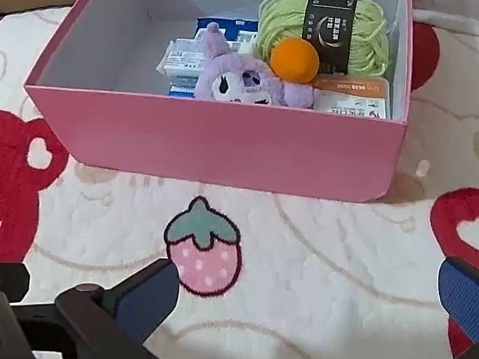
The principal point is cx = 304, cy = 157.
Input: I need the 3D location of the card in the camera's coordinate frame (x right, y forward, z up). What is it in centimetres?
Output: (4.0, 37.2, 4.9)
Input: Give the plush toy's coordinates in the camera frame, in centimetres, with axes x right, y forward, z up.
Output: (-4.6, 34.3, 5.7)
